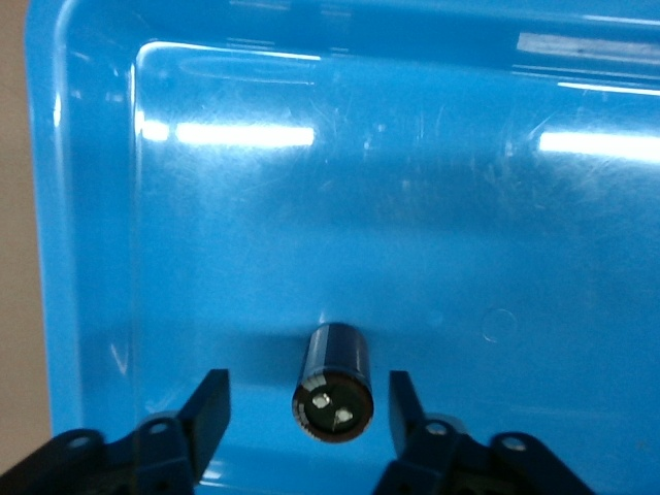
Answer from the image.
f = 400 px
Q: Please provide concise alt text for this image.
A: A dark cylindrical component with two metal terminals lies in a blue tray between two black gripper fingers.
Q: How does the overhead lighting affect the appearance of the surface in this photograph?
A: The lighting produces bright, elongated white reflections on the glossy surface.
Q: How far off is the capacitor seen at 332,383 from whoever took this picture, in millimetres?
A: 144 mm
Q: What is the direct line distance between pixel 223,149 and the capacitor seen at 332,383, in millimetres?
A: 106 mm
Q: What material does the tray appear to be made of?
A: Glossy, hard plastic.
